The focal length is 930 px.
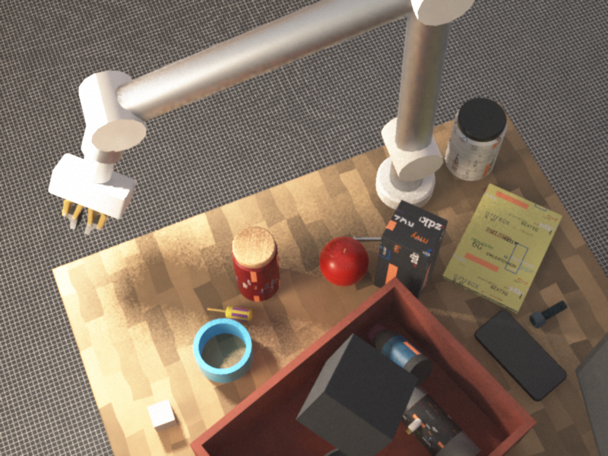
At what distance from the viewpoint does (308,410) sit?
1.277 m

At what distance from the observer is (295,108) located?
274.6cm

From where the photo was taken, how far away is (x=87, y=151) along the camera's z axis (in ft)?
4.302

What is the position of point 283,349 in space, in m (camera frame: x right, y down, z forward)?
(-0.034, 0.198, 1.514)

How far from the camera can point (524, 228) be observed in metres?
1.595

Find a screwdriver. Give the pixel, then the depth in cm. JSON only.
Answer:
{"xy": [236, 313], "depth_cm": 152.0}

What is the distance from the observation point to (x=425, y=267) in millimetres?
1406

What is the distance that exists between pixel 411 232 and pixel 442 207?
25.1cm

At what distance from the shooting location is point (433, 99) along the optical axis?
135.1 centimetres

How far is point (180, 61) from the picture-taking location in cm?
124.2

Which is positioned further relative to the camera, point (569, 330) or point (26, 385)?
point (26, 385)

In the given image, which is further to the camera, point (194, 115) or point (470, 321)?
point (194, 115)

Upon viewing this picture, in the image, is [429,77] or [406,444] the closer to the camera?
[429,77]

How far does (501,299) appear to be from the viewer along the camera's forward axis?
153.8 centimetres

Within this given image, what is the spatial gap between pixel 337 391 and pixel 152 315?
16.57 inches

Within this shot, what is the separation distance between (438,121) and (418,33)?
5.038ft

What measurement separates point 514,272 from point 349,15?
0.604 metres

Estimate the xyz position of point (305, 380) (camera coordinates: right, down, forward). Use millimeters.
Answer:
(2, 242, 1474)

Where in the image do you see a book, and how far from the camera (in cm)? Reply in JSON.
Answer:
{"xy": [502, 248], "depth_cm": 157.8}
